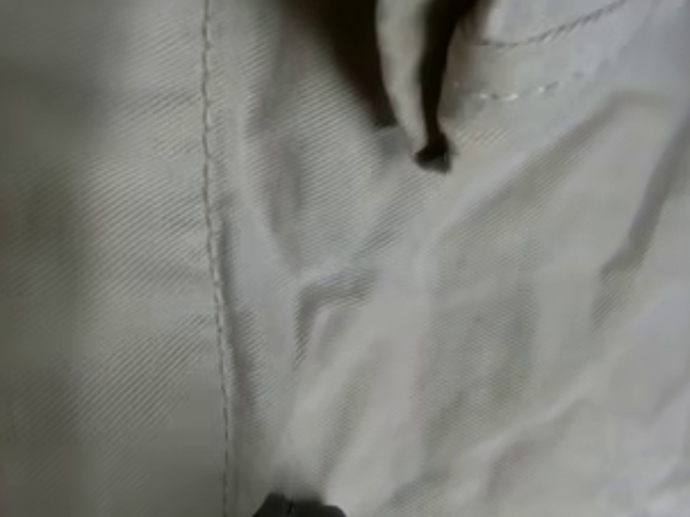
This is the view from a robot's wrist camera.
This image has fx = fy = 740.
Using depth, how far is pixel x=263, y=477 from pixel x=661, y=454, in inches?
3.5in
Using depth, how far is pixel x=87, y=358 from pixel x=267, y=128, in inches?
1.4in
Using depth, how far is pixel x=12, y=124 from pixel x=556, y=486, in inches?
4.2in
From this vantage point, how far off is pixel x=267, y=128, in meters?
0.093m
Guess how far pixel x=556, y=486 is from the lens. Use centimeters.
13.1cm
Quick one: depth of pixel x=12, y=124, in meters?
0.074m
